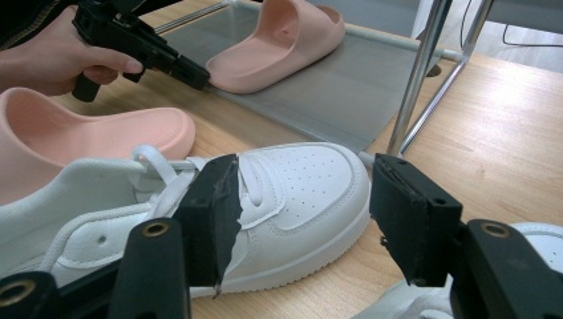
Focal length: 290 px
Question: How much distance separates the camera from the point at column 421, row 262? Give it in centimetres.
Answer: I'd estimate 7.4 cm.

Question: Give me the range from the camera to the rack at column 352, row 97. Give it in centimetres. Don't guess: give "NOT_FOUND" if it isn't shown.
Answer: Depth: 35.5 cm.

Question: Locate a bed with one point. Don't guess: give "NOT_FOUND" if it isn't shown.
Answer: NOT_FOUND

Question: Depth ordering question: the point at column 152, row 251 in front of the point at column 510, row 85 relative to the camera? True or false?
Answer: true

